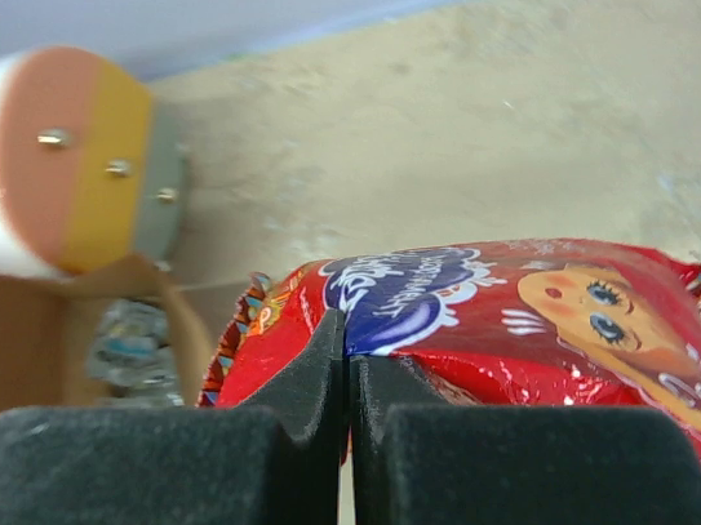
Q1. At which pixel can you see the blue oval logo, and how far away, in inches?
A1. [396, 294], 5.4in

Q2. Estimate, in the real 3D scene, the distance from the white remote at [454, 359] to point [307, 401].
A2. I don't see the white remote anywhere in the frame.

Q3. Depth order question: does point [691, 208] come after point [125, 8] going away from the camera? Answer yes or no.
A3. No

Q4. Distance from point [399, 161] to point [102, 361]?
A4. 16.3in

